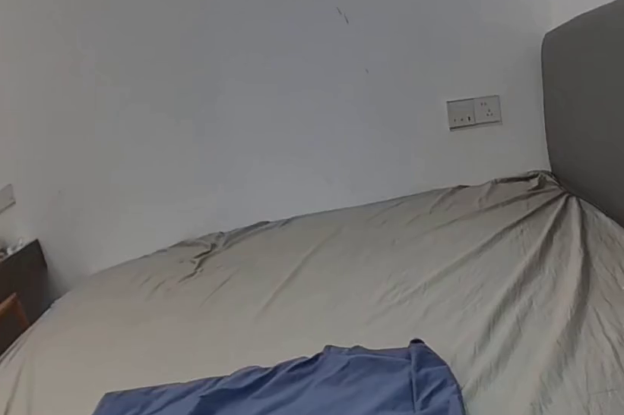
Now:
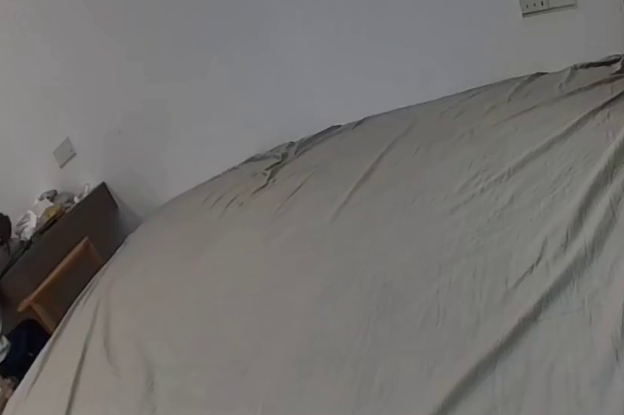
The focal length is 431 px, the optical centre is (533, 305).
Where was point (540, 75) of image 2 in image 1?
[462, 188]
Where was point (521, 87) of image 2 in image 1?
[443, 200]
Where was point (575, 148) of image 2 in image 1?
[488, 264]
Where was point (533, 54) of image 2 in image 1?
[457, 167]
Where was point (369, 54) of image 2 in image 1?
[303, 154]
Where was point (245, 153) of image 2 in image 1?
[175, 237]
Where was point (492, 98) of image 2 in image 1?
[415, 209]
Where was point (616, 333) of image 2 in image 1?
out of view
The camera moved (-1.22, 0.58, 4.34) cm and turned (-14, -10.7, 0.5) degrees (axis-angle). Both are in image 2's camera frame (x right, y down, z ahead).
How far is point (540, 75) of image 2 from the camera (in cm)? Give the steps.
Same point in image 1: (462, 188)
Lens distortion: too large to triangulate
Depth by eye ≈ 124.3 cm
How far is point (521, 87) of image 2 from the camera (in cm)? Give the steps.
Same point in image 1: (443, 200)
Lens distortion: too large to triangulate
Depth by eye ≈ 116.9 cm
